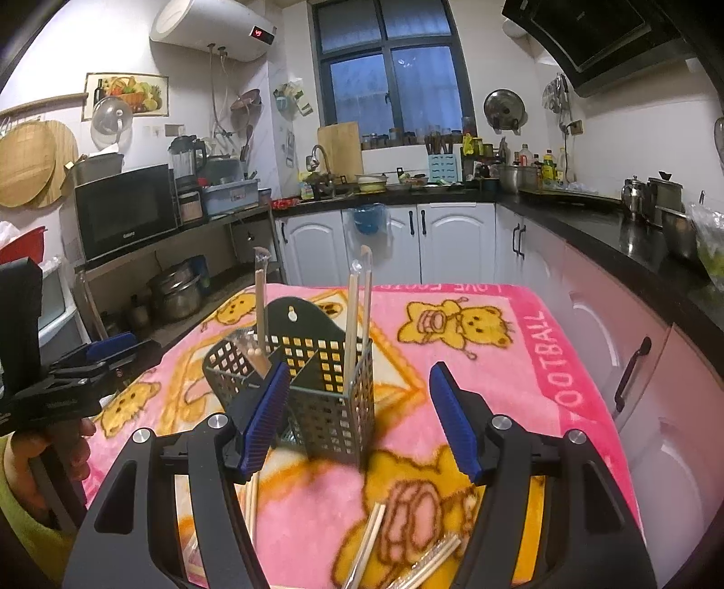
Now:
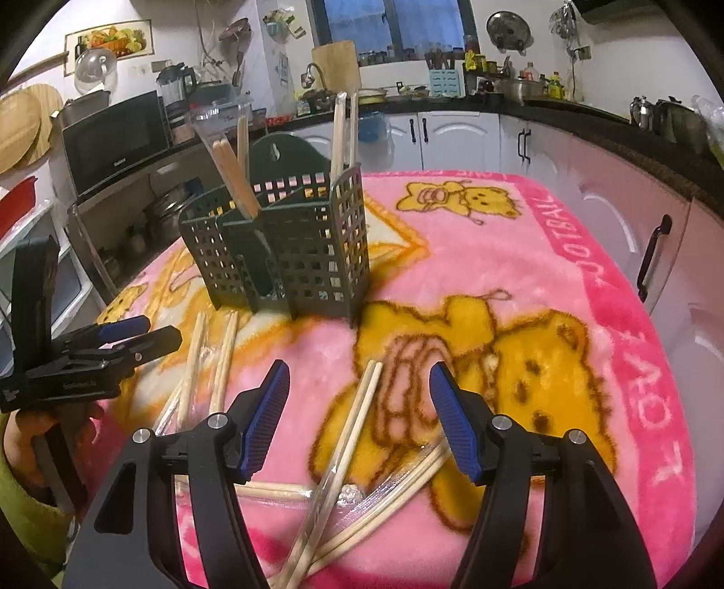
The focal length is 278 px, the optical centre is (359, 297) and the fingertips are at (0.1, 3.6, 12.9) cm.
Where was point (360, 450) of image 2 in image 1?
[369, 566]
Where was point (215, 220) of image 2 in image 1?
[242, 380]
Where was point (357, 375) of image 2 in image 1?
[366, 513]
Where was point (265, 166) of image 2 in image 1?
[283, 324]
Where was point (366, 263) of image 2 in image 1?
[372, 409]
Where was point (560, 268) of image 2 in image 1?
[542, 410]
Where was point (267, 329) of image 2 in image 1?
[287, 466]
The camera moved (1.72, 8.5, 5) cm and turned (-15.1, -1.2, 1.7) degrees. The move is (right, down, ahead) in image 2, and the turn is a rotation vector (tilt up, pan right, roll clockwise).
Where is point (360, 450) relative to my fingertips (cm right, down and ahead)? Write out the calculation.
In image 1: (369, 566)
Lens distortion: too large to triangulate
Depth ≈ 15.1 cm
Right of the camera ≈ 0.1 cm
Down from the camera ≈ 9.3 cm
Offset = (right, down, depth) − fingertips = (0.1, 9.3, 15.1) − (0.1, 3.6, 12.9) = (0.0, 5.7, 2.2) cm
Is that point where the fingertips would close? no
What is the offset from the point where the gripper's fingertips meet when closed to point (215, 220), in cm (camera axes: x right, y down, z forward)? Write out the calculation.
In image 1: (242, 380)
Lens distortion: too large to triangulate
Depth ≈ 21.5 cm
Right of the camera ≈ -12.7 cm
Down from the camera ≈ -6.7 cm
Offset = (right, down, depth) − fingertips = (-12.7, -6.7, 21.5) − (0.1, 3.6, 12.9) = (-12.8, -10.3, 8.6) cm
Is that point where the fingertips would close? no
